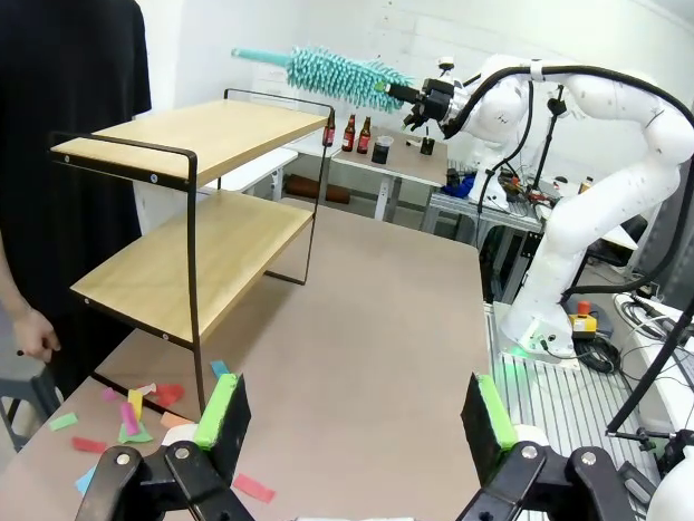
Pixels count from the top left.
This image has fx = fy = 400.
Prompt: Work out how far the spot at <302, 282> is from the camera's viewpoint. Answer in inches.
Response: 32.6in

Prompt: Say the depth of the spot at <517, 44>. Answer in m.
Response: 2.936m

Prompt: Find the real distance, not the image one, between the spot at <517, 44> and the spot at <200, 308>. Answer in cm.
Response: 354.1cm

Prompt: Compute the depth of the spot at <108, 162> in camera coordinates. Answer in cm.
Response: 33.3cm

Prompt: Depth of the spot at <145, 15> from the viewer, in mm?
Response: 1638mm

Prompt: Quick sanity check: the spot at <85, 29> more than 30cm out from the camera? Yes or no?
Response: yes

